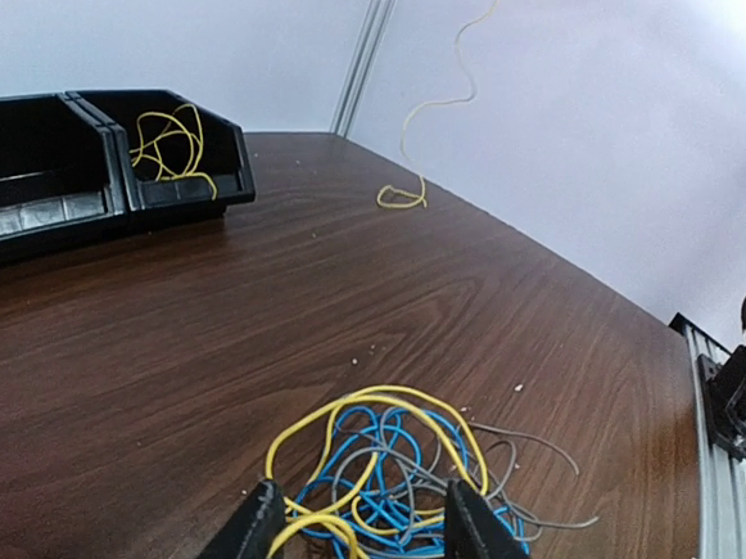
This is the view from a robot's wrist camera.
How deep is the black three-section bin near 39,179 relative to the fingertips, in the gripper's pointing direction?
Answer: 26.3 cm
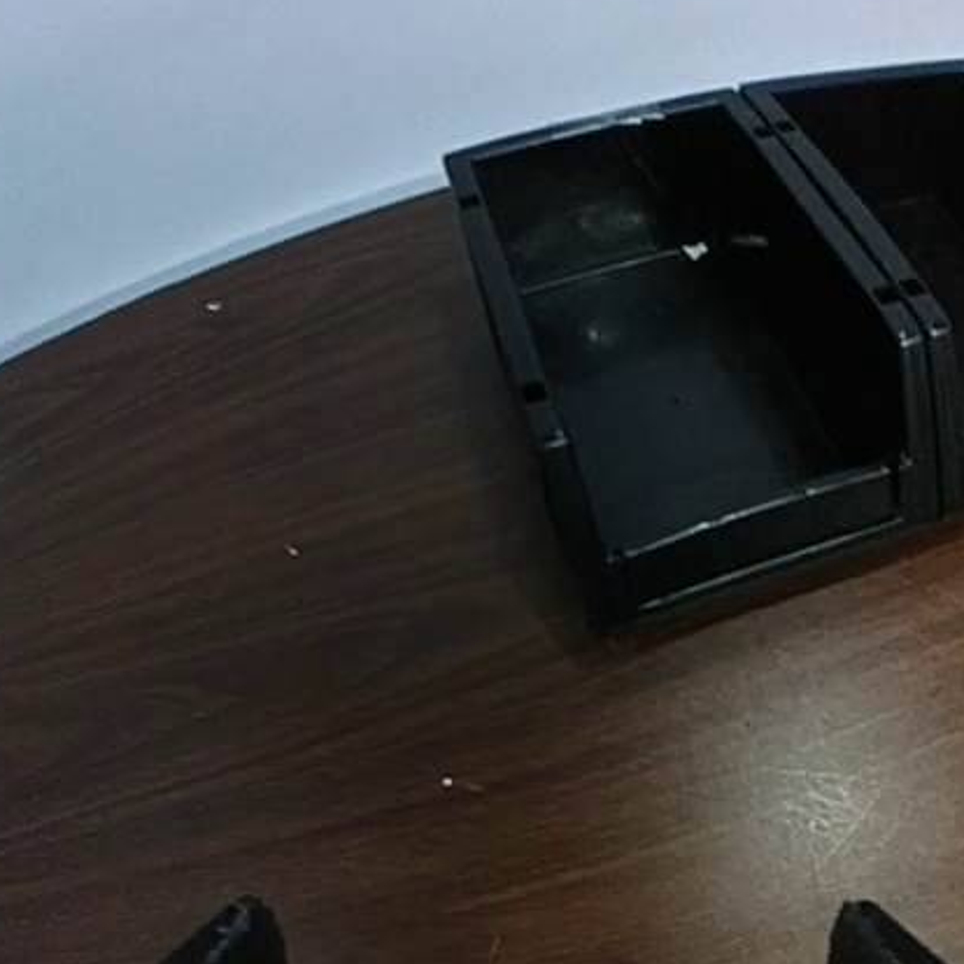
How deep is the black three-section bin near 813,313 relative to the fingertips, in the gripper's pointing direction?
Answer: 20.8 cm
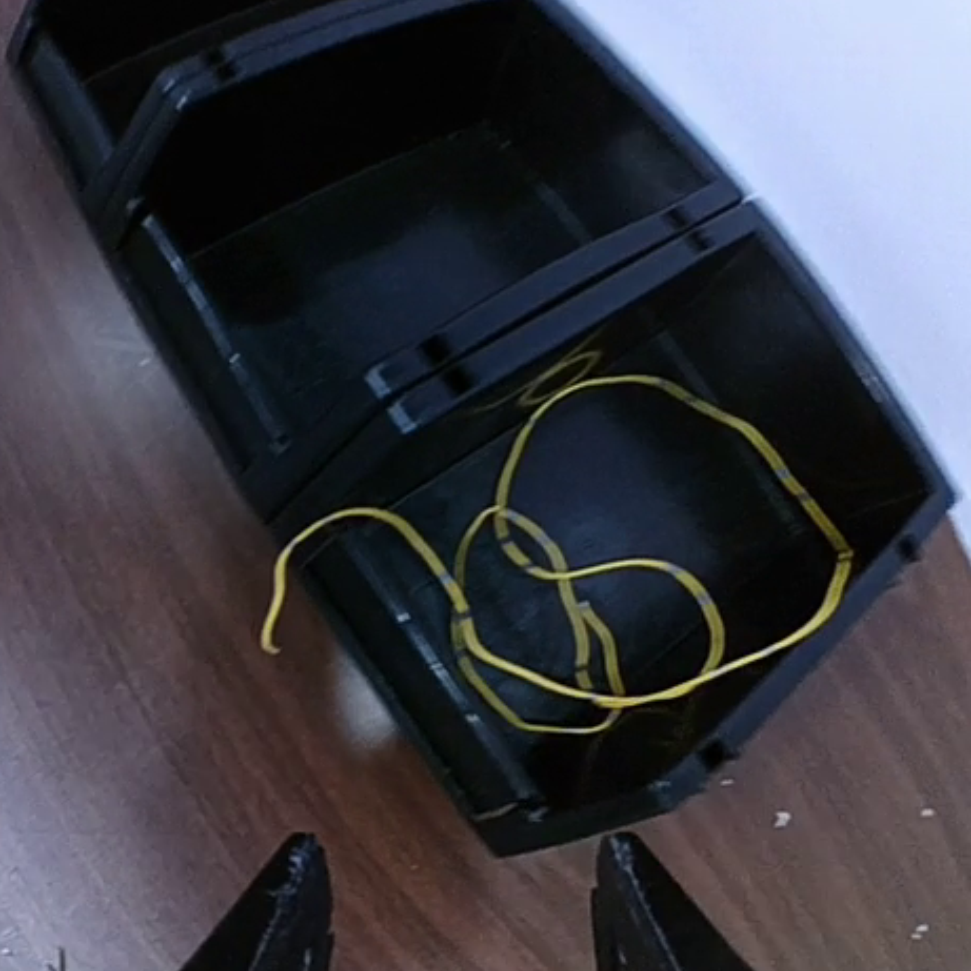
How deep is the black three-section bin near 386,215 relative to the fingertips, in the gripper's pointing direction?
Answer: 22.6 cm
